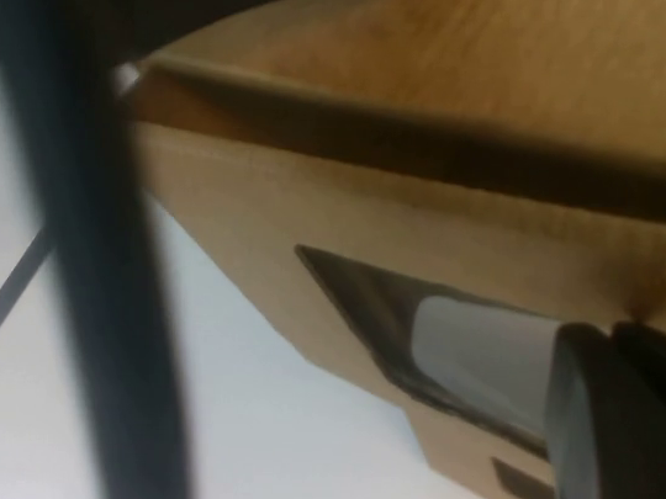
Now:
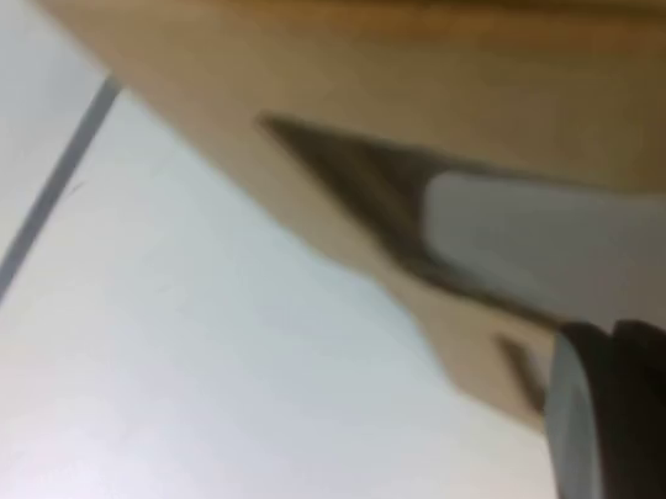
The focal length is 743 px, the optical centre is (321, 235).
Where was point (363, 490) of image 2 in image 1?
out of view
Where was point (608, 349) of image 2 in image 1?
on the gripper
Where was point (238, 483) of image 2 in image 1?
out of view
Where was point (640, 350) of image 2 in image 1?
on the gripper
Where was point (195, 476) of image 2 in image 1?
out of view
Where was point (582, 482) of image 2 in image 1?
on the gripper
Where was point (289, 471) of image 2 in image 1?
out of view
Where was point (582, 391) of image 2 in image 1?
on the gripper
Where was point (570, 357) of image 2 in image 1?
on the gripper
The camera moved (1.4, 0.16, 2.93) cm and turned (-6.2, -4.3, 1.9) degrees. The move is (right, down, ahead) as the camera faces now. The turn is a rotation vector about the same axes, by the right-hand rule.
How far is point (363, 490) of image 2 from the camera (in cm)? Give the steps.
In image 1: out of view, so can't triangulate
Estimated depth ~ 34.3 cm
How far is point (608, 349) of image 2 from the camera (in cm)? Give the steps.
In image 1: it moves with the camera, so can't triangulate
Estimated depth ~ 9.9 cm
